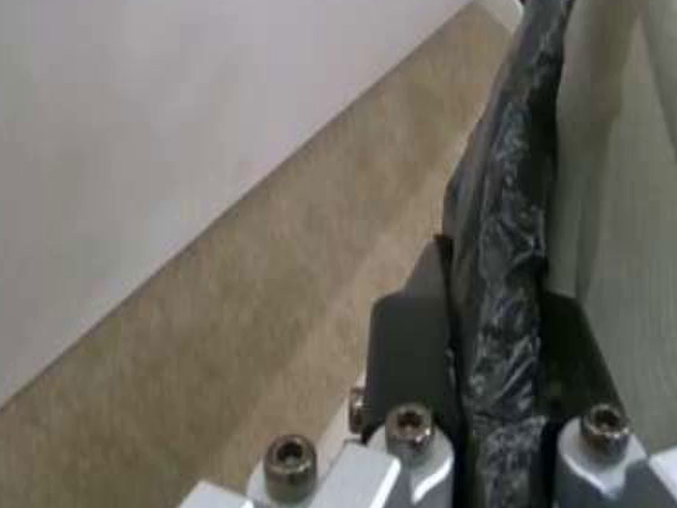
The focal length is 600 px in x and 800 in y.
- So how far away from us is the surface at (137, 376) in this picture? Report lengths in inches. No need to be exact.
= 22
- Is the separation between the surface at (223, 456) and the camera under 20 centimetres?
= No
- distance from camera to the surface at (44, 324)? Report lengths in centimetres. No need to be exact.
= 49
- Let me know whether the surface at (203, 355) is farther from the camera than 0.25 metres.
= Yes
